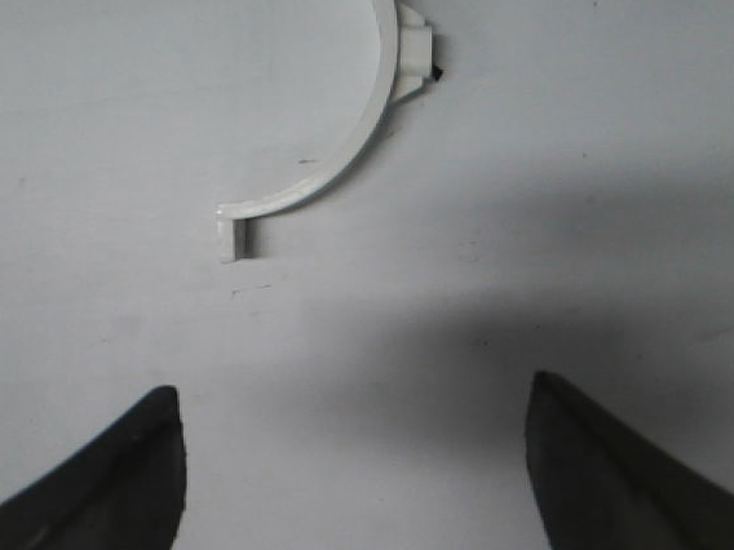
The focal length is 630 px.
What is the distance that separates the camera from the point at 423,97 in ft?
0.775

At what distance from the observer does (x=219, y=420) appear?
248 millimetres

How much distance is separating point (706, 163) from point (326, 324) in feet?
0.497

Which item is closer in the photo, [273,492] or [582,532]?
[582,532]

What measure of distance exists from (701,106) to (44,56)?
0.797ft

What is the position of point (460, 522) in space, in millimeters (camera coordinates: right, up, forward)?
(36, -95, 250)

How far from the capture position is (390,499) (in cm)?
25.0

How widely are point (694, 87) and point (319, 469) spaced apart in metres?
0.199

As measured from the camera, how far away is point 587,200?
0.238m

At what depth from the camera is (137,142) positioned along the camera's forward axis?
0.784 feet

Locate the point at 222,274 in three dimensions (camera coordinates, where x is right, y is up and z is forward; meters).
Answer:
(-0.055, 0.000, 0.243)

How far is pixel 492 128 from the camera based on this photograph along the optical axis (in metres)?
0.236

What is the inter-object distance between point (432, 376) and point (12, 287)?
165 millimetres

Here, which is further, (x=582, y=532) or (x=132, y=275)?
(x=132, y=275)

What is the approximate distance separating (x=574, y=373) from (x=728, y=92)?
116 mm

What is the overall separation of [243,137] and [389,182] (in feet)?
0.190

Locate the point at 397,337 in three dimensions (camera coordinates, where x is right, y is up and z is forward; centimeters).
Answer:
(1.2, -2.4, 24.4)

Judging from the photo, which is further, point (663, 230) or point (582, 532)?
point (663, 230)

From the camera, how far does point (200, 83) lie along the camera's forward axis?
237mm

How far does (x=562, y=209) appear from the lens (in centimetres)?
23.8

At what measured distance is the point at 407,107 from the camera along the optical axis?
23.7 centimetres
